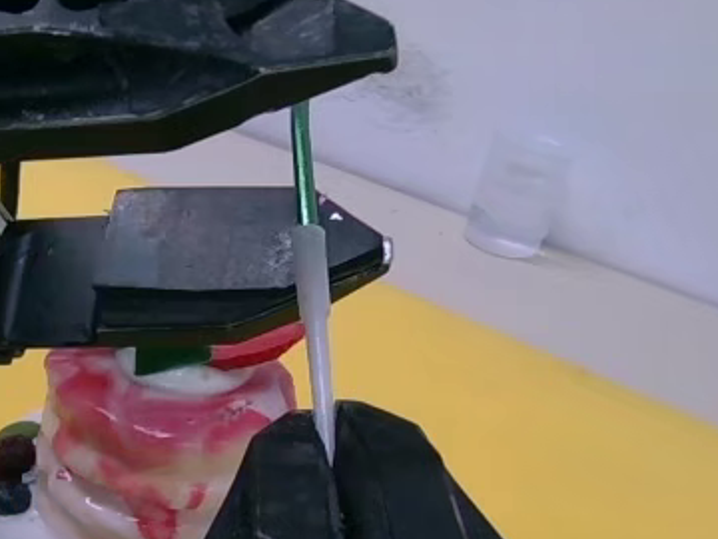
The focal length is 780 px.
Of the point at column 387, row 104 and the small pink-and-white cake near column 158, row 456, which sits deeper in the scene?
the point at column 387, row 104
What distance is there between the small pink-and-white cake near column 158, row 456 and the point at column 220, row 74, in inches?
~6 inches
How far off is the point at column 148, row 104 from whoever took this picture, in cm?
~9 centimetres
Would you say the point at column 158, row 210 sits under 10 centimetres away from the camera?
nope
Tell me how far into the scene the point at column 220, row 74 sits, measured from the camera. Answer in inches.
~3 inches
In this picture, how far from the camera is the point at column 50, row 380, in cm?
~23 centimetres
